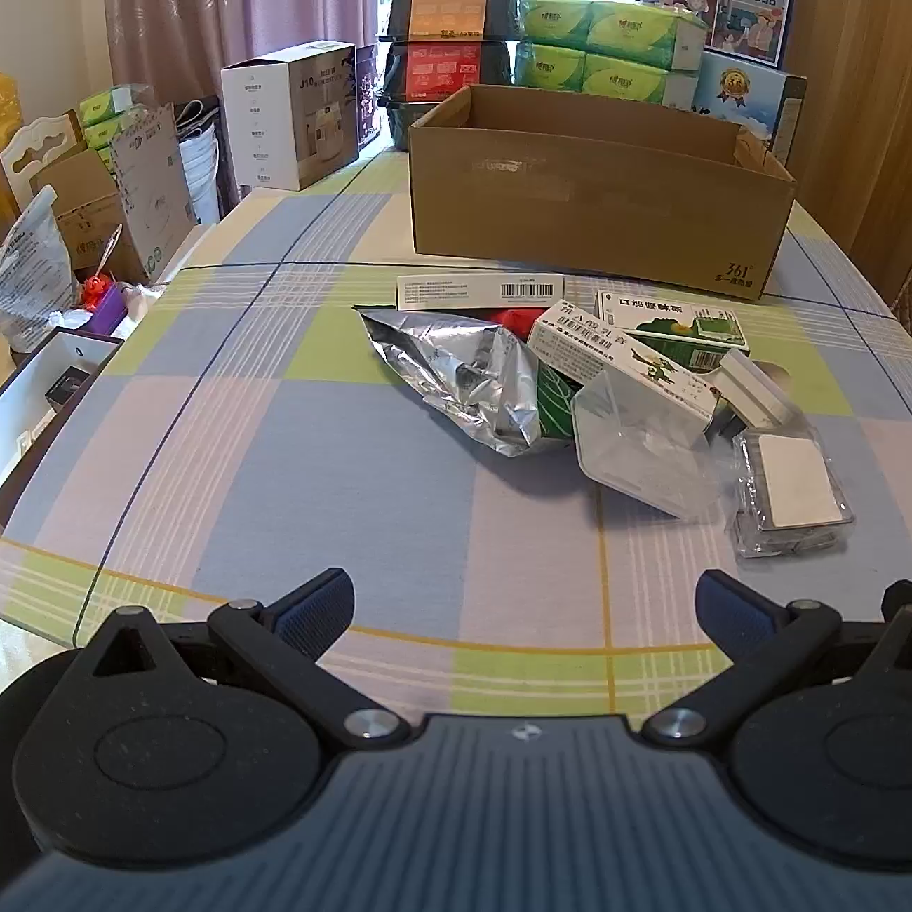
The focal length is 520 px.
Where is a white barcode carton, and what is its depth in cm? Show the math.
Position in the image: (444, 290)
Edges: (397, 292), (564, 288)
Apparent size = √((564 - 397)² + (292 - 288)²) = 167 px
True size ≈ 12.0 cm
Depth = focal length · true size / apparent size = 520 · 12.0 / 167 = 37.4 cm
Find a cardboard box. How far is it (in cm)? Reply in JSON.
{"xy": [518, 175], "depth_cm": 39.7}
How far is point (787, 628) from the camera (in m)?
0.082
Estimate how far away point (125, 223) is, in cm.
84.7
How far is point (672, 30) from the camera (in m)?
0.475
